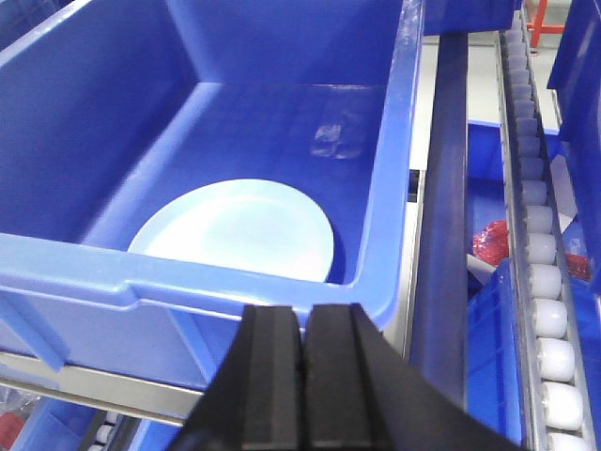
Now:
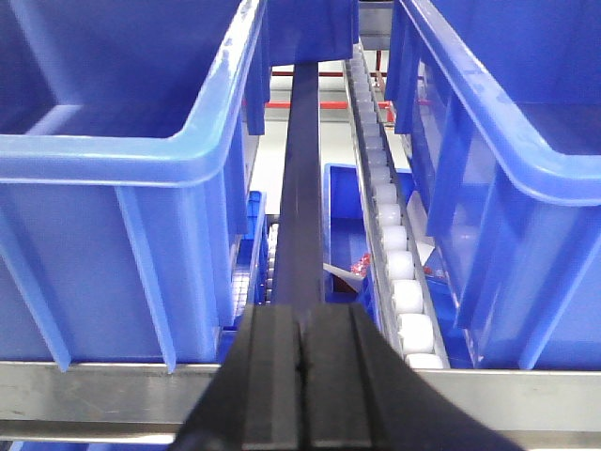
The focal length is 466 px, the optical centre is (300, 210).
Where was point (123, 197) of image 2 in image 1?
hidden
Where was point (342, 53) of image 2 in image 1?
[499, 23]
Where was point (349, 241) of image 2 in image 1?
[475, 204]
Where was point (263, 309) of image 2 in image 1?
on the gripper
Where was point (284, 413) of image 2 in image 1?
on the gripper
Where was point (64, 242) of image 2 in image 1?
hidden
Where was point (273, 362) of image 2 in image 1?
on the gripper
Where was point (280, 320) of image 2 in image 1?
on the gripper
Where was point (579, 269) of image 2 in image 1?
out of view
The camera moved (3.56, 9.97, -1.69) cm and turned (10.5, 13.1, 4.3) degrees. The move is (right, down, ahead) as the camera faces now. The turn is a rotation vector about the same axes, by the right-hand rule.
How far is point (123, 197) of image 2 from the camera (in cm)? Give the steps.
Same point in image 1: hidden, so can't triangulate
Depth ≈ 20.7 cm
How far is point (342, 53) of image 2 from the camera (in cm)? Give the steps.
Same point in image 1: (499, 23)
Lens distortion: small
Without the rotation = (499, 23) rotated by (-10.5, -13.1, -4.3) degrees = (366, 116)
Parallax in y = 116 - 53 = 63 px
Pixels from centre = 116 - 210 = -94 px
Depth = (focal length * move down - pixels from centre * move ahead) / parallax = (466 * 9.97 - (-94) * (-1.69)) / 63 = (4646.02 - 158.86) / 63 = 4487.16 / 63 = 71.2 cm
